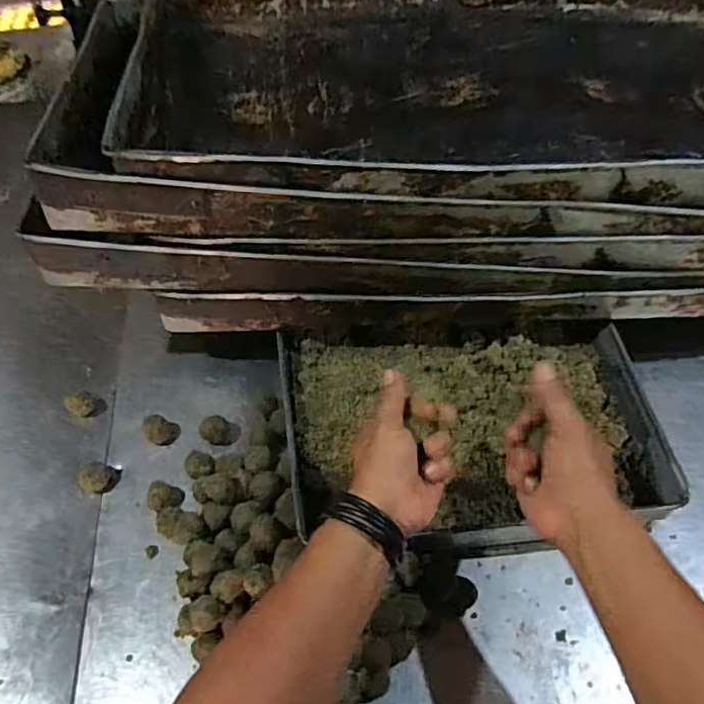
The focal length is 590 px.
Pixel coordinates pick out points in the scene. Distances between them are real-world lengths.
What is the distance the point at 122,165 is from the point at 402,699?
0.503 metres

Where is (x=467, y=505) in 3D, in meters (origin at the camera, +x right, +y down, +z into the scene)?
(0.116, 0.158, 0.592)

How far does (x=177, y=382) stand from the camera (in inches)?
27.72

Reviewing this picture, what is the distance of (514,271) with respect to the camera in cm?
60.4

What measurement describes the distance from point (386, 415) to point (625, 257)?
1.038ft

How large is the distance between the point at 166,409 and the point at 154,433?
0.147 feet

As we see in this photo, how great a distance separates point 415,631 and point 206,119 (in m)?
0.538

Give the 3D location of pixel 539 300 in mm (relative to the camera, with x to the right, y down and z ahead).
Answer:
(197, -50, 636)

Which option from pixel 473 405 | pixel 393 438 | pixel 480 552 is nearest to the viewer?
pixel 393 438

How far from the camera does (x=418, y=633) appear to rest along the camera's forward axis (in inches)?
20.26

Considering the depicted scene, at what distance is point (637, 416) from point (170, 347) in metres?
0.541

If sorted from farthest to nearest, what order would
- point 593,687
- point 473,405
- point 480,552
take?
1. point 473,405
2. point 480,552
3. point 593,687

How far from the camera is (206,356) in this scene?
73.4 centimetres

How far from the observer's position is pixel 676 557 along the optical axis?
0.571m

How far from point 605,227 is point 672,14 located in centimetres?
40.7

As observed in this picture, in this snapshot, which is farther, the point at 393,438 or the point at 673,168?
the point at 673,168

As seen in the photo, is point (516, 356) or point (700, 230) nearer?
point (700, 230)

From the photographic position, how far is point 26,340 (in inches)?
28.68

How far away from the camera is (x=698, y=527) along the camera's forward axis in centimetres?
58.4

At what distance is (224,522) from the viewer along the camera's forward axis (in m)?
0.570

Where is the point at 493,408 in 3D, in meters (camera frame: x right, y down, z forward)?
(0.148, 0.063, 0.627)

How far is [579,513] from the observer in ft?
1.331

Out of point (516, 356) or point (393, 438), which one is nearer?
point (393, 438)
